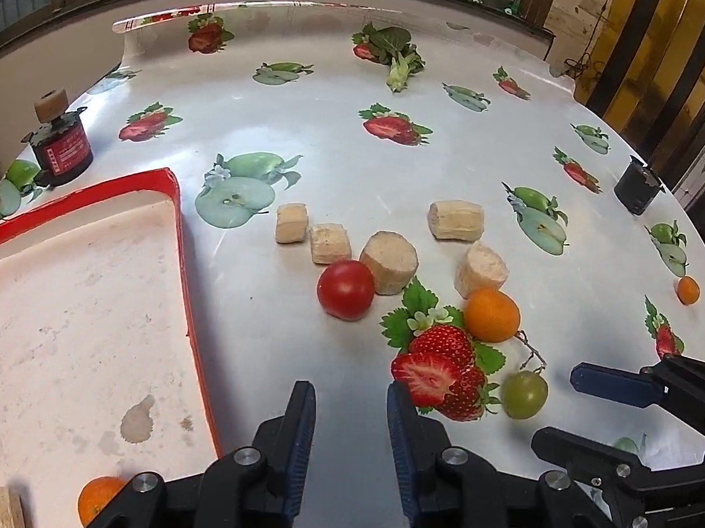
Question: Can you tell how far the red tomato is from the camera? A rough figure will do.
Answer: 18 cm

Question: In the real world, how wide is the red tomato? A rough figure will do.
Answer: 3 cm

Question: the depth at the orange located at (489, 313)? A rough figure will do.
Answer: 19 cm

